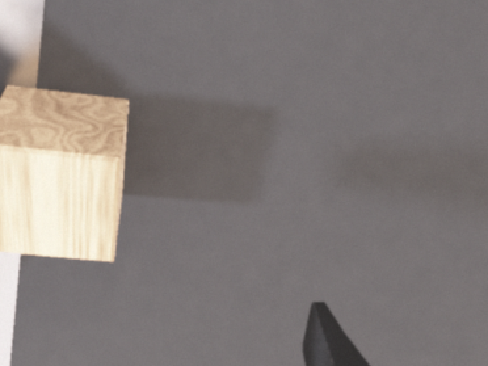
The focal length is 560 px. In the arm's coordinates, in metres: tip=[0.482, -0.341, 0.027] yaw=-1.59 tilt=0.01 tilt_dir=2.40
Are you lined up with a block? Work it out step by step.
Block: at (54, 173)
Where the gripper would land: (140, 141)
Gap right in the picture ≈ -0.018 m
Gap up in the picture ≈ 0.010 m, ignoring height (the point only appears below the landing spot because of the viewpoint)
Picture right, in the arm's axes = (cos(yaw), sin(yaw)) = (cos(-1.59), sin(-1.59)) = (-0.019, -1.000)
Picture up, in the arm's axes = (-sin(yaw), cos(yaw)) = (1.000, -0.019)
Move = gap right × picture right + gap up × picture up = -0.018 × (-0.019, -1.000) + 0.010 × (1.000, -0.019) = (0.010, 0.018) m
Target = tip + move = (0.482, -0.341) + (0.010, 0.018) = (0.492, -0.323) m
Length of the move = √(0.010² + 0.018²) = 0.021 m
Lined up (within 0.02 m)? 0.021 ≥ 0.02, so no
